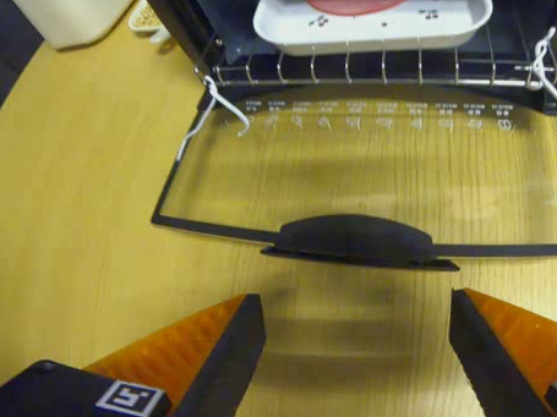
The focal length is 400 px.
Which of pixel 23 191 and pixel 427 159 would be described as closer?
pixel 427 159

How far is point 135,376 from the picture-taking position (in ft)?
0.33

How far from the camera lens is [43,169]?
377mm

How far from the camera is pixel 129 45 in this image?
40.2 centimetres

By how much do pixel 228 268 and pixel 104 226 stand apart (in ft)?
0.41

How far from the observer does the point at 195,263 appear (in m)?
0.28

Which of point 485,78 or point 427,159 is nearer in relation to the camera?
point 485,78

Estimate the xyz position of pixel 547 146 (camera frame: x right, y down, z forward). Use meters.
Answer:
(0.172, -0.040, 0.214)

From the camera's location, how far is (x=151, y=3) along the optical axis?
0.739ft

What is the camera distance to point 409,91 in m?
0.26

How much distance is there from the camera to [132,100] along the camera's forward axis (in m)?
0.36

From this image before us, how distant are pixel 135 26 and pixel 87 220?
252 millimetres

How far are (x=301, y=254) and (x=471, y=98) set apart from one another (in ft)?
0.55

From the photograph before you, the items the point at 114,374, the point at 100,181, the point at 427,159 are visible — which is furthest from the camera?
the point at 100,181

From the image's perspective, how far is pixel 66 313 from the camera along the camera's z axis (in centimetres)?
30.4

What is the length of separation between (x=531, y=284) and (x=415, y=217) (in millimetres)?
86

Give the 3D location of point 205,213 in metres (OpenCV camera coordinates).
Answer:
(-0.053, 0.005, 0.286)
